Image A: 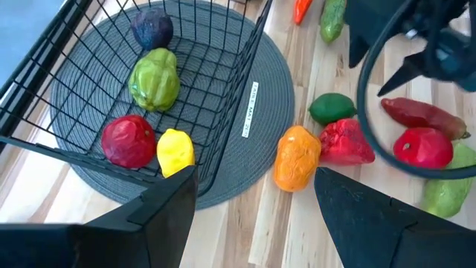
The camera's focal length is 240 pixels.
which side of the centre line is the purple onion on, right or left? left
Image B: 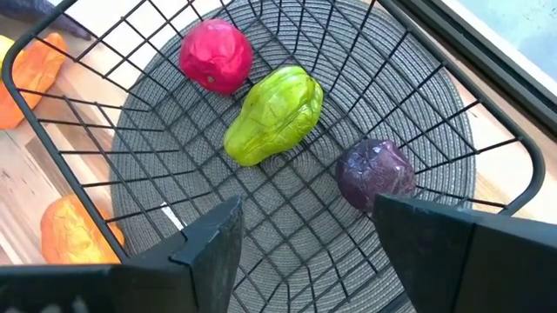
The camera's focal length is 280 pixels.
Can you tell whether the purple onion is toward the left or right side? right
